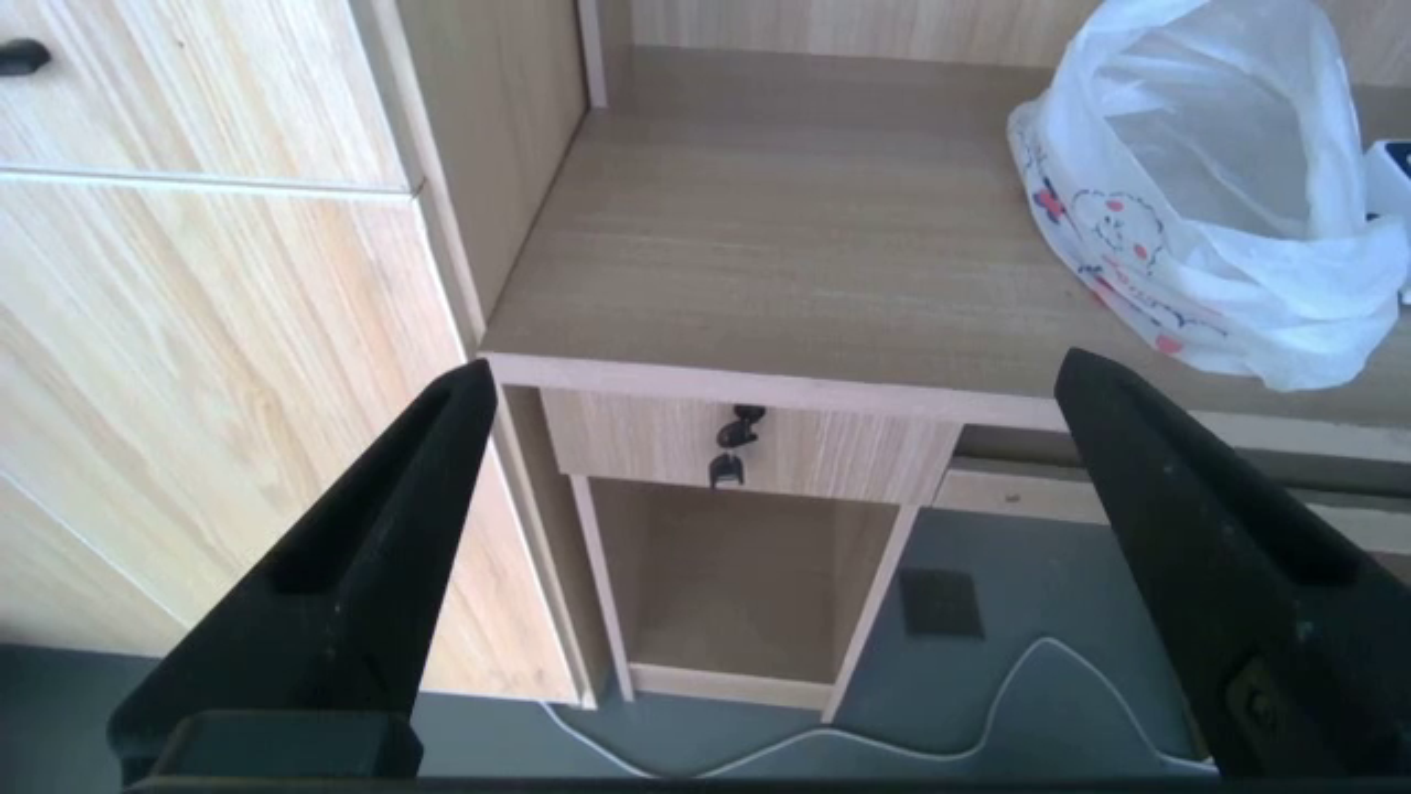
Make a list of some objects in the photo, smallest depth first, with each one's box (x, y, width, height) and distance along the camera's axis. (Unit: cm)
- wooden drawer cabinet: [0, 0, 412, 190], 34.3 cm
- light wood cabinet: [0, 0, 606, 706], 41.1 cm
- wooden drawer cabinet: [542, 390, 417, 115], 53.4 cm
- white plastic bag: [1010, 0, 401, 390], 60.4 cm

